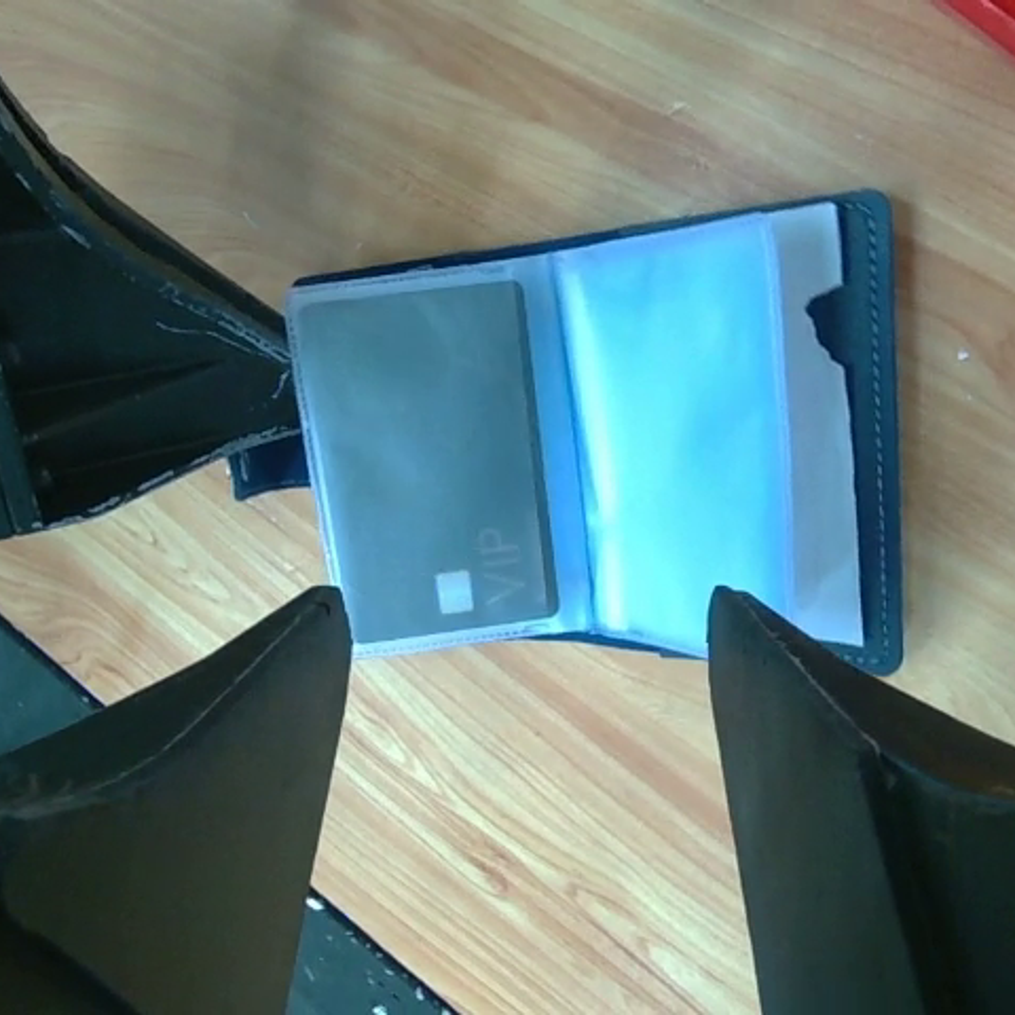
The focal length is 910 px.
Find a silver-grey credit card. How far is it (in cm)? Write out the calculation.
Pixel: (413, 368)
Edges: (404, 293), (447, 633)
Apparent size = sqrt((447 - 404)^2 + (633 - 293)^2) = 343 px
Real size ≈ 8.5 cm
Depth = focal length * real size / apparent size = 910 * 8.5 / 343 = 22.6 cm
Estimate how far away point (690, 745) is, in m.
0.24
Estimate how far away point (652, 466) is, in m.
0.21
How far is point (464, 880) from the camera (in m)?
0.28
